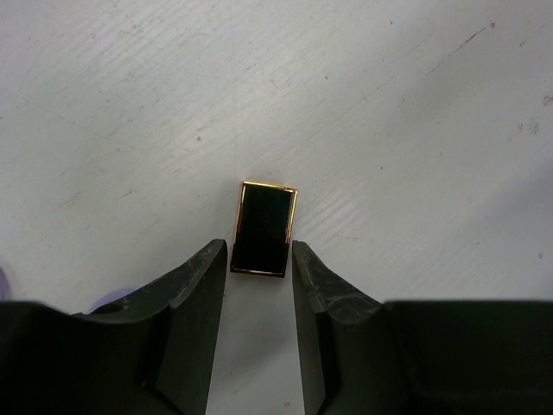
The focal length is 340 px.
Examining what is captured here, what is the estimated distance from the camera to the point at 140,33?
0.145 m

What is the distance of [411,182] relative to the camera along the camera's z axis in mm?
167

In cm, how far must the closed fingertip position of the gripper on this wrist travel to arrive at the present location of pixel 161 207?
4.7

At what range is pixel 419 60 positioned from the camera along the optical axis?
0.162 meters

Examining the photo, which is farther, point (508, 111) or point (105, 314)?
point (508, 111)

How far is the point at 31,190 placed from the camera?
14.5cm

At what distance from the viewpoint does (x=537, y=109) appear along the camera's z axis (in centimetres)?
17.2

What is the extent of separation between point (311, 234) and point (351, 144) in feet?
0.153

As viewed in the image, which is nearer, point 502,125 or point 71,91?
point 71,91

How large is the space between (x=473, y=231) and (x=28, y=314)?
0.190 meters

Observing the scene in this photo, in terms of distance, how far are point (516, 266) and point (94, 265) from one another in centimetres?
21.1

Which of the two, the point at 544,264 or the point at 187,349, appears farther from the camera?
the point at 544,264

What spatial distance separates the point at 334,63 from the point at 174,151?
0.276 feet

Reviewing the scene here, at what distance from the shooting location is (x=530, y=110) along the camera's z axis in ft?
0.563

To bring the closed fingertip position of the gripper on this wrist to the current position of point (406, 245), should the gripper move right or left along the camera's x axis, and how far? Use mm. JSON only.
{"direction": "right", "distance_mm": 74}

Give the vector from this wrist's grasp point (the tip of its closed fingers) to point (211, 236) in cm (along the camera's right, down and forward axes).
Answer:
(-2.2, -0.5, 0.7)

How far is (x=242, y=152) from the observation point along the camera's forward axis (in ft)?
0.508

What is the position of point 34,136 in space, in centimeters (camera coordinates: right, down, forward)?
(-10.1, -3.2, 14.3)

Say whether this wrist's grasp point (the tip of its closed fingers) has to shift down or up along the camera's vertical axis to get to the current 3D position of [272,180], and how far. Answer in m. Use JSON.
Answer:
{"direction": "up", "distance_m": 0.031}

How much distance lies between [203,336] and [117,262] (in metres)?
0.069

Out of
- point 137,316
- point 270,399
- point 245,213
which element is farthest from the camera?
point 270,399

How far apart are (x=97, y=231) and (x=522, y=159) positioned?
0.693ft

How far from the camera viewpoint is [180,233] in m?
0.154

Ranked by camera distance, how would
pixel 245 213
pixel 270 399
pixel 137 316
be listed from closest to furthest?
pixel 137 316 → pixel 245 213 → pixel 270 399

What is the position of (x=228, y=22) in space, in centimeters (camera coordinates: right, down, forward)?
(-1.8, -8.4, 14.9)

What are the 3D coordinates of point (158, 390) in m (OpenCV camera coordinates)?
(-0.023, 0.036, 0.068)

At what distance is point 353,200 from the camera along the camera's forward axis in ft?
0.537
